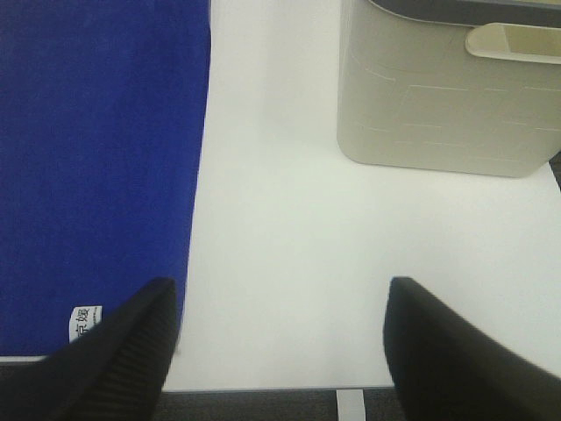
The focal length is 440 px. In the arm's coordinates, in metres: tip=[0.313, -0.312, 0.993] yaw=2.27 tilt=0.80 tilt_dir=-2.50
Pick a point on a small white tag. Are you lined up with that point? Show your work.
Small white tag: pixel (86, 316)
Going straight down, the gripper lands at: (254, 371)
Gap right in the image ~ -0.141 m
Gap up in the image ~ 0.044 m
Image right, in the arm's axes = (cos(yaw), sin(yaw)) = (cos(2.27), sin(2.27)) = (-0.644, 0.765)
Image up, in the arm's axes = (-sin(yaw), cos(yaw)) = (-0.765, -0.644)
Move = gap right * image right + gap up * image up = -0.141 * (-0.644, 0.765) + 0.044 * (-0.765, -0.644) = (0.057, -0.136) m
Target = tip + move = (0.313, -0.312) + (0.057, -0.136) = (0.370, -0.448) m
Distance to move = sqrt(0.057**2 + (-0.136)**2) = 0.147 m
Lined up (within 0.02 m)? 0.147 >= 0.02, so no
